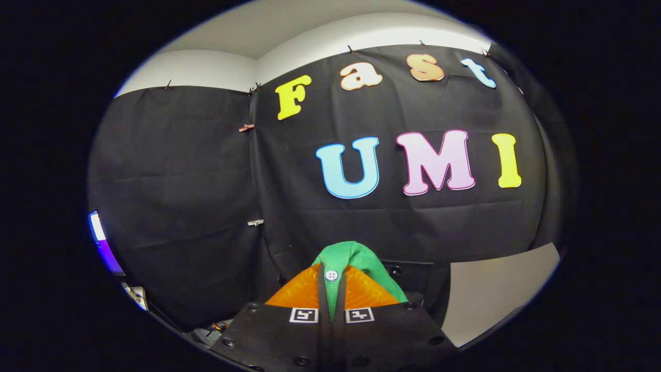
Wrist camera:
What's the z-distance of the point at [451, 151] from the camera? 24.0 in
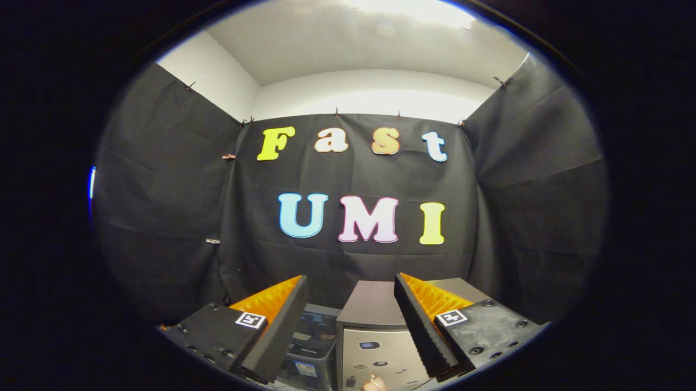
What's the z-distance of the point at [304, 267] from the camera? 37.9 in
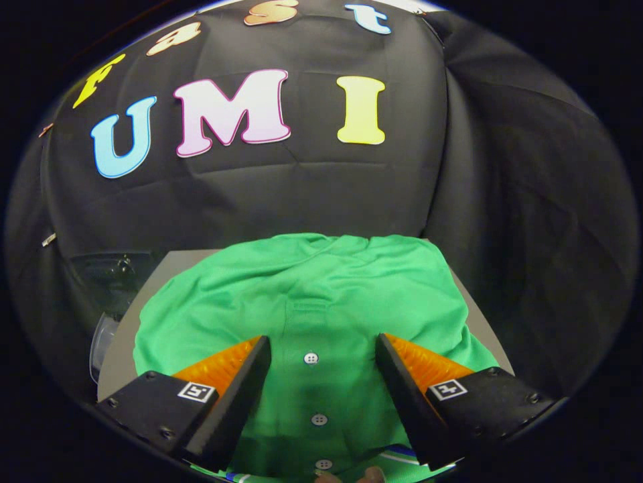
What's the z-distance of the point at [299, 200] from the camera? 27.4 in
